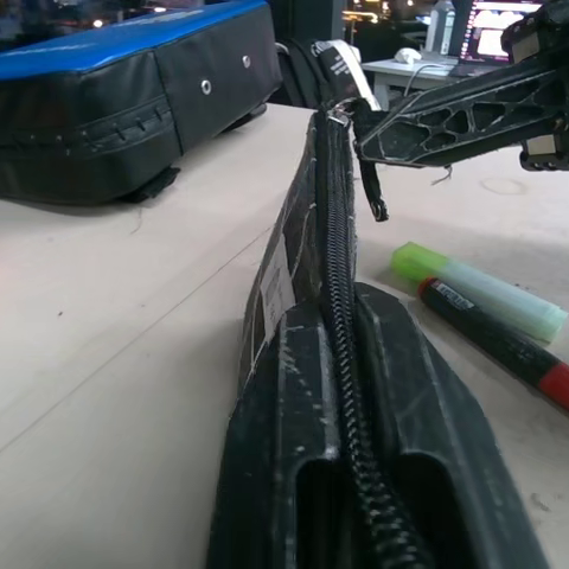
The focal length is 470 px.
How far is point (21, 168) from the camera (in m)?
0.383
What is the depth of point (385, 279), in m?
0.317
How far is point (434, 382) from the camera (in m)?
0.064
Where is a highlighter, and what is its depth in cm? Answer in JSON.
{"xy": [483, 292], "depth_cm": 28.4}
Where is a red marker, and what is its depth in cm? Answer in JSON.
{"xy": [519, 355], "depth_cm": 23.8}
